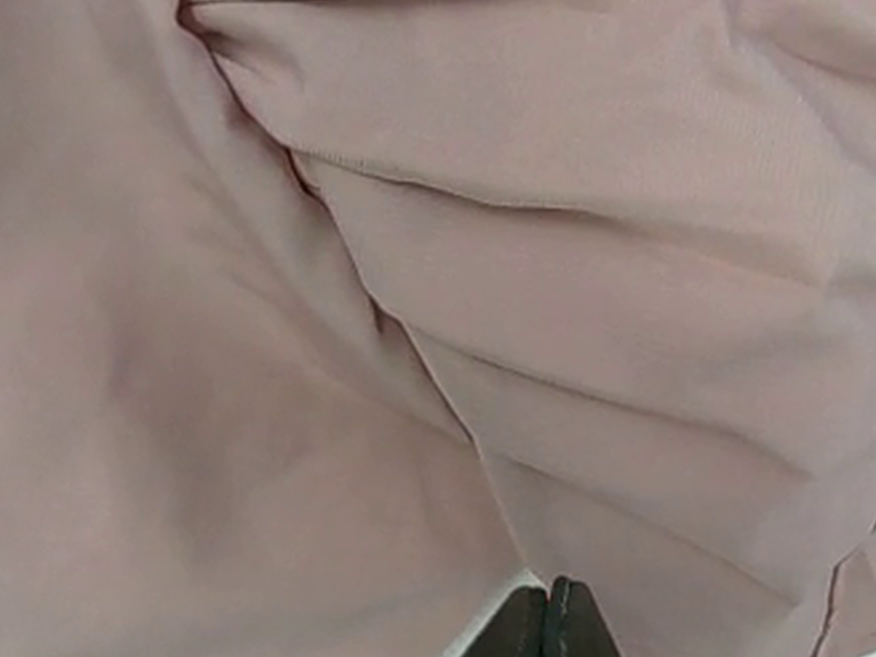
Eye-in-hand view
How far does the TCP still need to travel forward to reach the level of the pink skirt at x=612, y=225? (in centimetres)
2.9 cm.
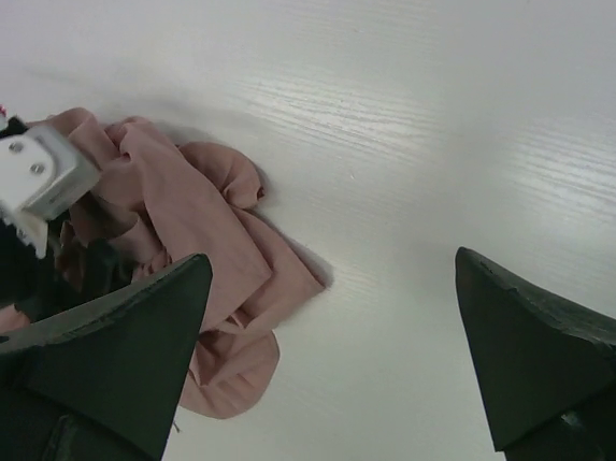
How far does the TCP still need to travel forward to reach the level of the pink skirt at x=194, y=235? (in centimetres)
10.7 cm.
